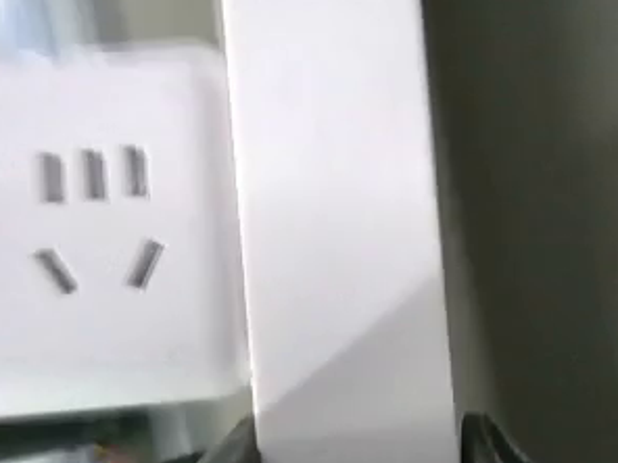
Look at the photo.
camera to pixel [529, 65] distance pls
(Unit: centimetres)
Roughly 15.0 cm.
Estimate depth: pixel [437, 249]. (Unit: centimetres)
Roughly 12.1 cm.
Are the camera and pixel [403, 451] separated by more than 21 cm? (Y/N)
N.
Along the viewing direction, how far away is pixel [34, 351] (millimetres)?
Roughly 126 mm.
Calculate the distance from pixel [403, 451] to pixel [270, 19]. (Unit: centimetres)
Roughly 6.8 cm.
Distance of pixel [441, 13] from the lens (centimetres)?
Roughly 17.2 cm.
